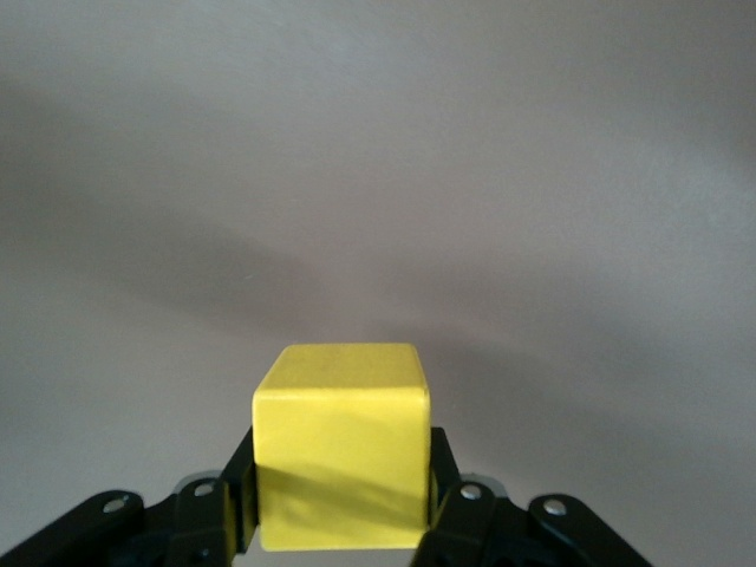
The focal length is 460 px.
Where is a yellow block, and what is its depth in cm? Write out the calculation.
Position in the image: (339, 410)
Endpoints: (254, 447), (429, 447)
Size in pixels = 429 − 254 = 175 px
Physical size ≈ 5.1 cm
Depth = focal length × physical size ÷ size in pixels = 460 × 5.1 ÷ 175 = 13.4 cm
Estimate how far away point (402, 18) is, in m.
0.245
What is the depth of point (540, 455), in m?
0.308
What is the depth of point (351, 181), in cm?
27.1
